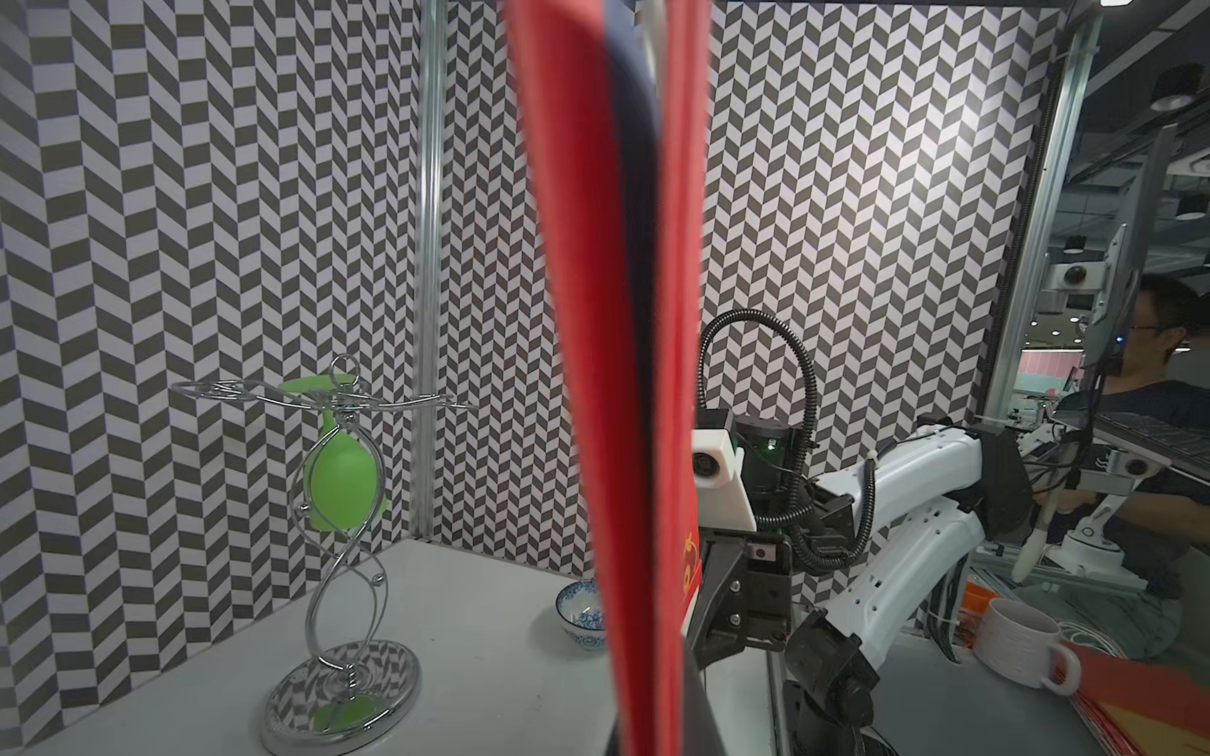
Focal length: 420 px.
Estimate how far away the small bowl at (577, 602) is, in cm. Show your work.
True size ~ 9.5 cm
Edges: (575, 582), (584, 648)
Apparent size = sqrt((584 - 575)**2 + (648 - 582)**2) = 67 px
Depth = focal length * true size / apparent size = 420 * 9.5 / 67 = 59.6 cm
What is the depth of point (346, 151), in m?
0.640
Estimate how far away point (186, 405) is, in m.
0.497
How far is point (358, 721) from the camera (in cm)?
44.7
